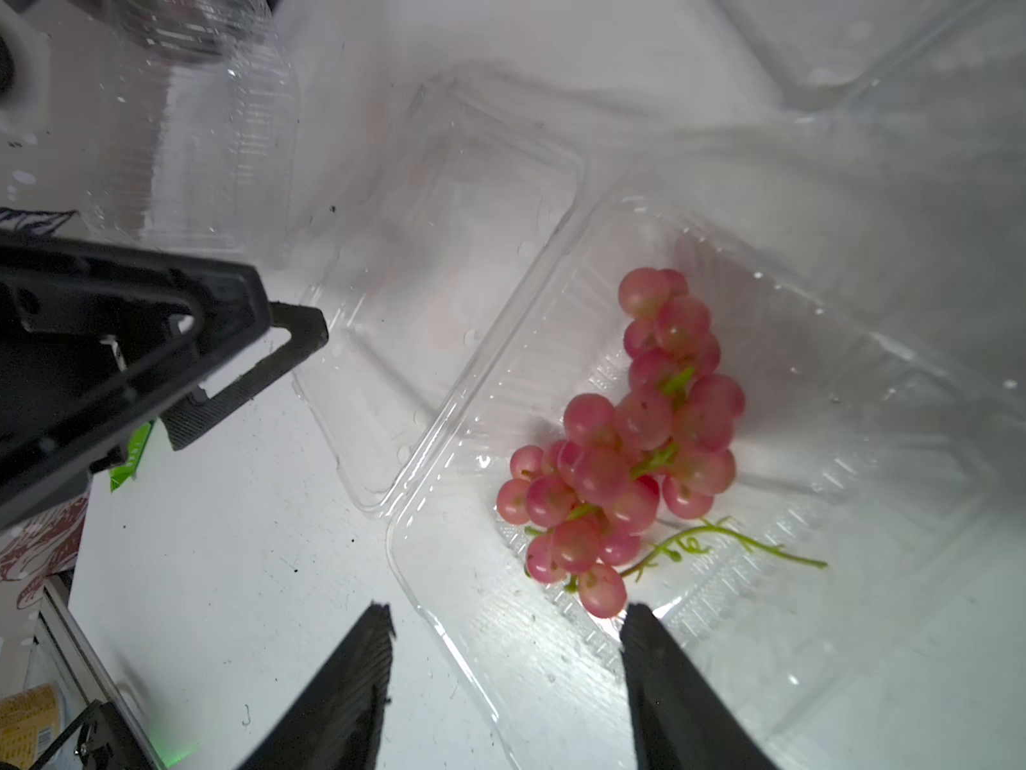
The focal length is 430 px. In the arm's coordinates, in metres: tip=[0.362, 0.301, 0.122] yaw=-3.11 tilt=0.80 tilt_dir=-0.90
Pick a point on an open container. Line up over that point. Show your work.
Open container: at (840, 507)
Spot straight below the gripper: (620, 554)
Error right in the image: about 0.071 m
Error up in the image: about 0.018 m
Image right, in the arm's axes = (cos(yaw), sin(yaw)) = (cos(-3.11), sin(-3.11)) = (-1.000, -0.032)
Image up, in the arm's axes = (-sin(yaw), cos(yaw)) = (0.032, -1.000)
Move = error right * image right + error up * image up = 0.071 * (-1.000, -0.032) + 0.018 * (0.032, -1.000) = (-0.070, -0.020) m
Goal = tip + move = (0.362, 0.301) + (-0.070, -0.020) = (0.292, 0.281) m
Distance to move = sqrt((-0.070)^2 + (-0.020)^2) = 0.073 m
Lined up before the move (within 0.02 m)? 0.073 >= 0.02, so no
